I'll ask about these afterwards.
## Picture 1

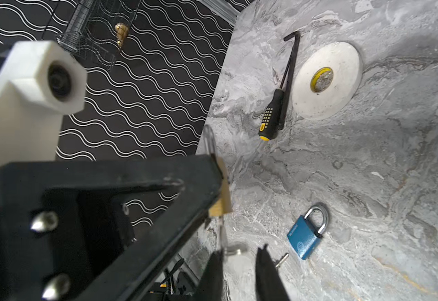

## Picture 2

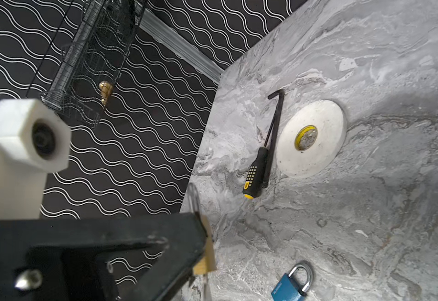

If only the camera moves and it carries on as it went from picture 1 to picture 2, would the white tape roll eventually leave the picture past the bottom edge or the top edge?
The bottom edge.
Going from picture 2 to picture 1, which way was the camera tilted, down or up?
Down.
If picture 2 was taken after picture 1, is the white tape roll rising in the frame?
No.
